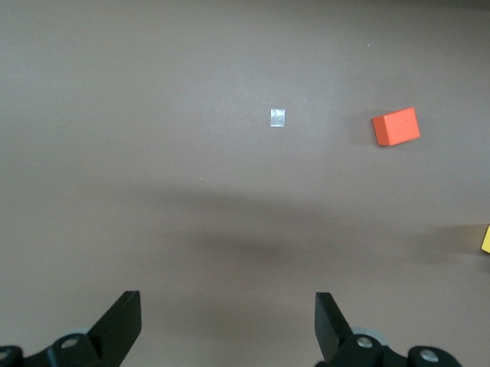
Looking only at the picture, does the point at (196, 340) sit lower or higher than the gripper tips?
The point at (196, 340) is lower in the picture.
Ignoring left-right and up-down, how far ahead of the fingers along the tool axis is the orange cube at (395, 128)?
Approximately 318 mm.
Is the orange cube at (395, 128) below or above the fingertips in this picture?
The orange cube at (395, 128) appears above the fingertips in the picture.
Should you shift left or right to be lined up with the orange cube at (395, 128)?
Going by the photo, right.
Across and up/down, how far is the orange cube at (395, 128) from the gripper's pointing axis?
Go 245 mm right and 129 mm up.
